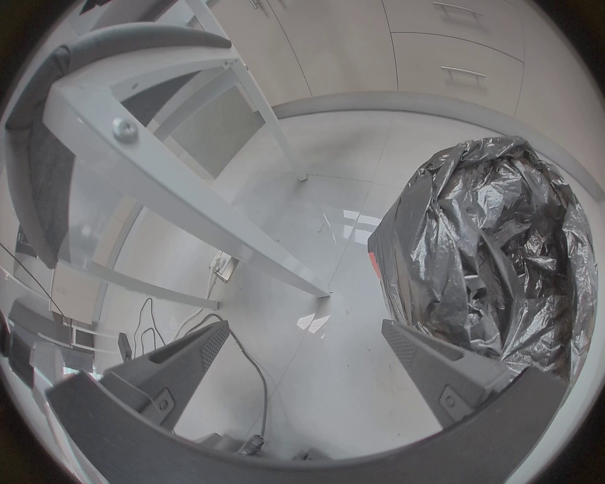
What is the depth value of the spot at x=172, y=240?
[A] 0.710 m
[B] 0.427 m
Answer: [A]
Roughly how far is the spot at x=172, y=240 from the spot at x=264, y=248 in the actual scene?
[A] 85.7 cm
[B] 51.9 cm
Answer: [A]
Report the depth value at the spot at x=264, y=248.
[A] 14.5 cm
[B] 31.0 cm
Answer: [A]
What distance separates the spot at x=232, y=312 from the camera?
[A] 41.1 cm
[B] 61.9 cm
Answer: [A]
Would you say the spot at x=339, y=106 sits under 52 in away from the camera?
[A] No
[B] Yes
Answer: [B]
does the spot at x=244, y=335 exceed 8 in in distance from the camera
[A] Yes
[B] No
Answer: [A]
